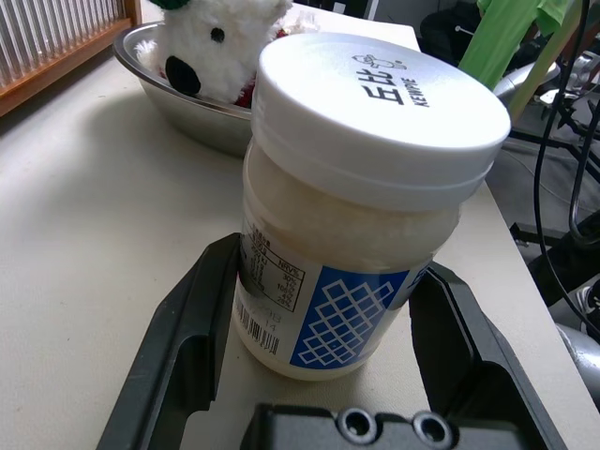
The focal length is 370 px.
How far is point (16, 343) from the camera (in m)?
0.122
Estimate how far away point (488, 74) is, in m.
0.889
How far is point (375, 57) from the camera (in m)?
0.089
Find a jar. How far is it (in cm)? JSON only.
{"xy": [376, 138], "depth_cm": 6.0}
